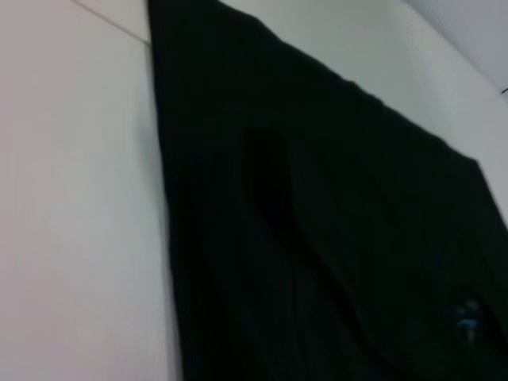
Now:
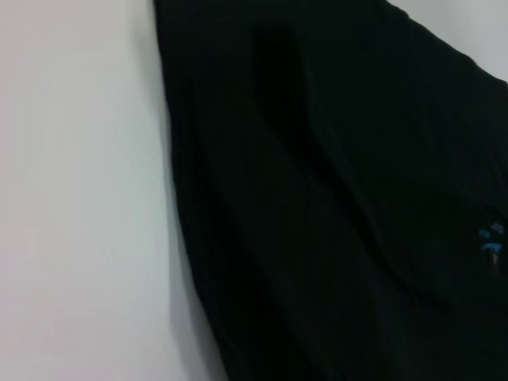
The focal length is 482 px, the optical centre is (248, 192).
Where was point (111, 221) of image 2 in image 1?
[112, 309]
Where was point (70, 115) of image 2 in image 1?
[79, 209]
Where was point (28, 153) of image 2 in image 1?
[41, 247]
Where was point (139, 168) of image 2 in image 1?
[139, 256]
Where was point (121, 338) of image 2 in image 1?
out of view
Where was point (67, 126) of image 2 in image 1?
[76, 220]
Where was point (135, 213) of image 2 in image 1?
[134, 300]
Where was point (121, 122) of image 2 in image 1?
[124, 213]
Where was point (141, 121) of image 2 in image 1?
[142, 211]
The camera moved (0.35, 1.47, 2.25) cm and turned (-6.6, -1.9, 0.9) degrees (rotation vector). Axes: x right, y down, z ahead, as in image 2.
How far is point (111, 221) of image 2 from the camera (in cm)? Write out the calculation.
Match in image 1: (112, 309)
Lens distortion: small
With the camera's turn undone = (112, 309) rotated by (6.6, 1.9, -0.9) degrees = (133, 253)
Parallax in y = 253 - 221 = 32 px
Pixels from centre = 253 - 192 = 61 px
Depth = (focal length × move down - pixels from centre × move ahead) / parallax = (482 × 1.47 - 61 × 2.25) / 32 = (708.54 - 137.25) / 32 = 571.29 / 32 = 17.9 cm
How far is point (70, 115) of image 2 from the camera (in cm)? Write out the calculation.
Match in image 1: (79, 209)
Lens distortion: small
With the camera's turn undone = (79, 209) rotated by (6.6, 1.9, -0.9) degrees = (96, 156)
Parallax in y = 156 - 115 = 41 px
Pixels from centre = 156 - 192 = -36 px
Depth = (focal length × move down - pixels from centre × move ahead) / parallax = (482 × 1.47 - (-36) × 2.25) / 41 = (708.54 - (-81)) / 41 = 789.54 / 41 = 19.3 cm
